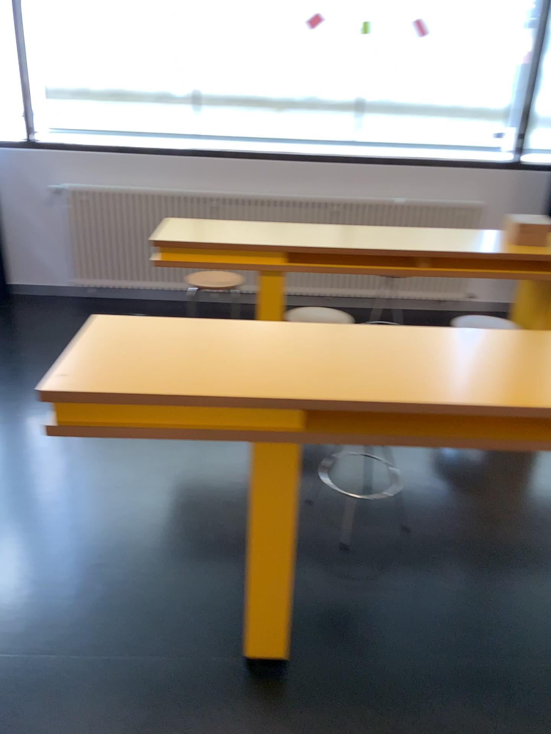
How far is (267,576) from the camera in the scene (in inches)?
63.1

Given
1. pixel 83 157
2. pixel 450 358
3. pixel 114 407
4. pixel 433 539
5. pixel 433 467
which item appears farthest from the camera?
pixel 83 157

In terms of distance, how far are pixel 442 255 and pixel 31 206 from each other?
3091 millimetres

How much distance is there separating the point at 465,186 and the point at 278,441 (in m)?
3.55

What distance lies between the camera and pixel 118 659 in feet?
5.76

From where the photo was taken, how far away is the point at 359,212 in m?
4.21

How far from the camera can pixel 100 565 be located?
2086mm

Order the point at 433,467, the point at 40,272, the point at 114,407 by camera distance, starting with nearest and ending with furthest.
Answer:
the point at 114,407 → the point at 433,467 → the point at 40,272

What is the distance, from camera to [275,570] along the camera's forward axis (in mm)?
1594

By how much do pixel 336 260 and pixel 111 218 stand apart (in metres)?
2.25

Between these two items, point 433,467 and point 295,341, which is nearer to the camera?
point 295,341

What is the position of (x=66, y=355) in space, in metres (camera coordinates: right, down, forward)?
(-0.53, -0.01, 1.54)

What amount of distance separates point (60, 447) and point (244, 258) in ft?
3.97

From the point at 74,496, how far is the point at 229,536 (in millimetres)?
664

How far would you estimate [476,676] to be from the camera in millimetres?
1760

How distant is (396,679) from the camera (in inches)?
68.3

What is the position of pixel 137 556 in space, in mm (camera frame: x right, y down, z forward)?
(-481, 695, 2135)

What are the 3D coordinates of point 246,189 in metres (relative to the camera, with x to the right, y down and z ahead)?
(-0.20, -1.21, 4.30)

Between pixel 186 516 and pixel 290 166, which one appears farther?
pixel 290 166

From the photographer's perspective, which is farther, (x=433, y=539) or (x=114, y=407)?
(x=433, y=539)

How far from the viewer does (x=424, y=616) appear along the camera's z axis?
1.95m

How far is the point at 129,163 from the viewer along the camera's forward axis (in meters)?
4.30

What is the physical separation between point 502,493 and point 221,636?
1.37 meters
